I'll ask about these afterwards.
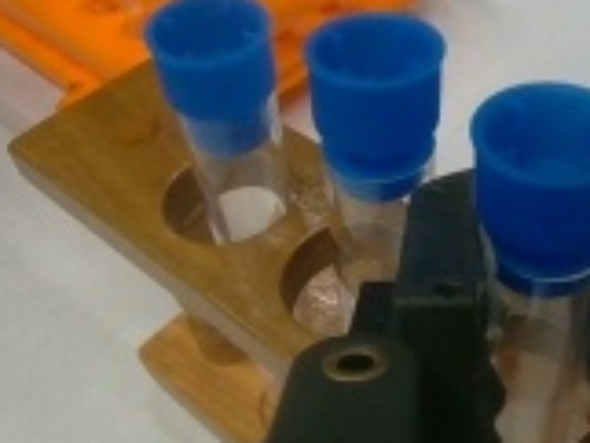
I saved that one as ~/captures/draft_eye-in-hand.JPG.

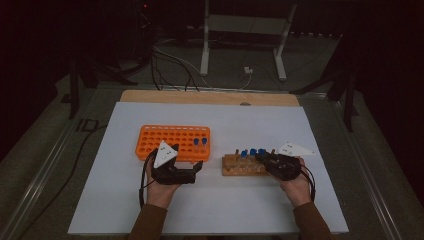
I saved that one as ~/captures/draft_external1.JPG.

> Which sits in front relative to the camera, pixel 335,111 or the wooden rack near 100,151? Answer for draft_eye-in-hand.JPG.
Pixel 335,111
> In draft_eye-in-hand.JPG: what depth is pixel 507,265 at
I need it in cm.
About 7.1 cm
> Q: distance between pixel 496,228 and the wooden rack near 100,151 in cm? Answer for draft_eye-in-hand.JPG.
About 10.0 cm
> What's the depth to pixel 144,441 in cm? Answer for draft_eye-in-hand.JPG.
About 21.1 cm
